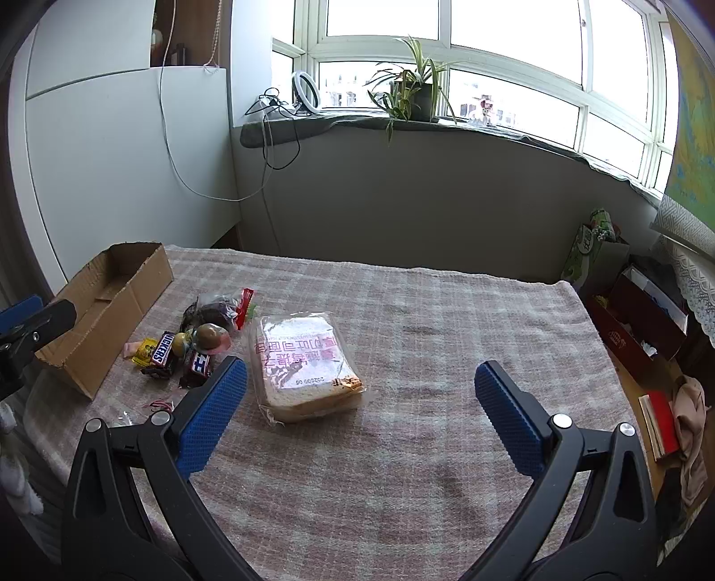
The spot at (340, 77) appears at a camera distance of 1175 millimetres.
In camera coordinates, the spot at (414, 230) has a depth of 773 millimetres.
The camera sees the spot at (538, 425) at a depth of 60 millimetres.
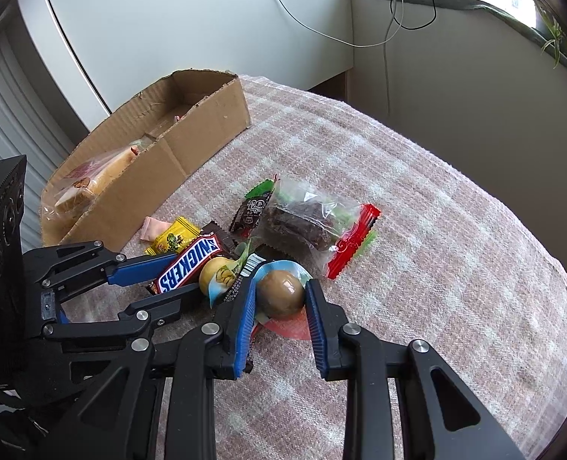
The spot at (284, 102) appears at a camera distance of 257 millimetres.
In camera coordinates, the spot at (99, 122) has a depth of 225 millimetres.
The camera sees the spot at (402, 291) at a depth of 137 millimetres.
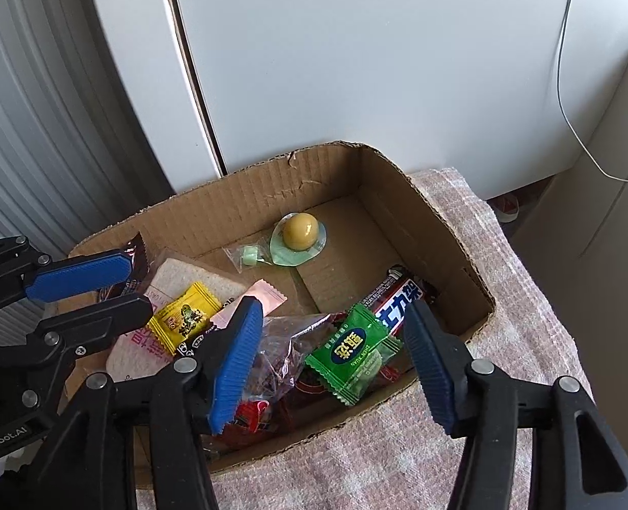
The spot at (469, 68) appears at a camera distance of 210 millimetres.
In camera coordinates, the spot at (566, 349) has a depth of 187 millimetres.
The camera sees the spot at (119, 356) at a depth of 168 millimetres.
